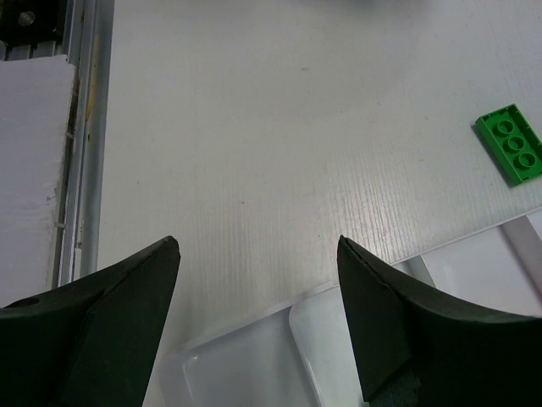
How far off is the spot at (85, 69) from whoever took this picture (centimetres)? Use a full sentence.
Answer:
In camera coordinates, the spot at (85, 69) has a depth of 35 cm.
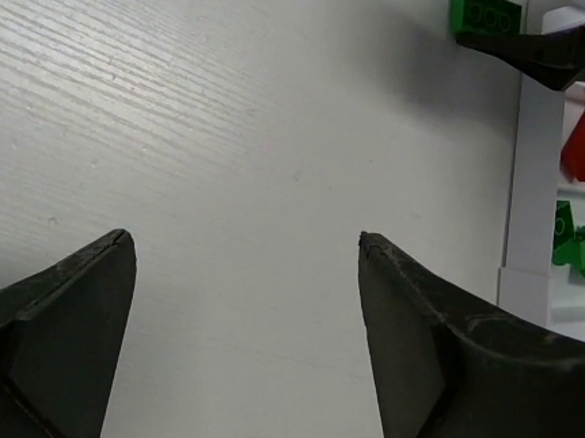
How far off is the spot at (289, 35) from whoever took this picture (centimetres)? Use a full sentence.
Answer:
In camera coordinates, the spot at (289, 35) has a depth of 31 cm.
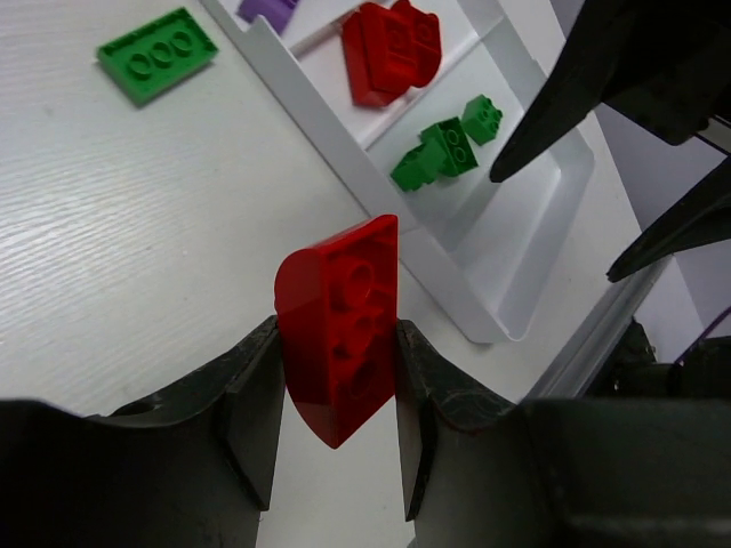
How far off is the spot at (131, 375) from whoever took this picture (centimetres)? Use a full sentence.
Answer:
In camera coordinates, the spot at (131, 375) has a depth of 23 cm.
